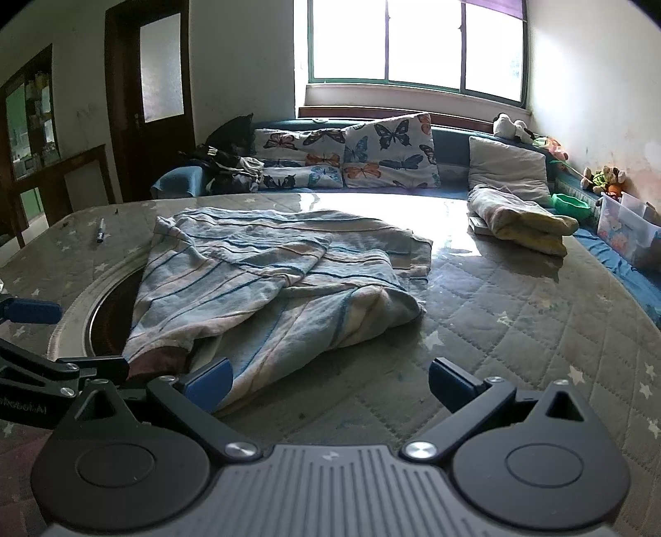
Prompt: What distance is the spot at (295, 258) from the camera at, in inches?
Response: The depth is 12.9 in.

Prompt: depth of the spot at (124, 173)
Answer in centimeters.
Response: The depth is 212.9 cm.

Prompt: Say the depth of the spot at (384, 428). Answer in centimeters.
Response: I'd estimate 18.1 cm.

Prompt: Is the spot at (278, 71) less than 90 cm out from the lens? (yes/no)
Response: no

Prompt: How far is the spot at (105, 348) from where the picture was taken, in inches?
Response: Somewhere near 9.4 in.

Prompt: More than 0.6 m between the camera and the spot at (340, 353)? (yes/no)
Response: no

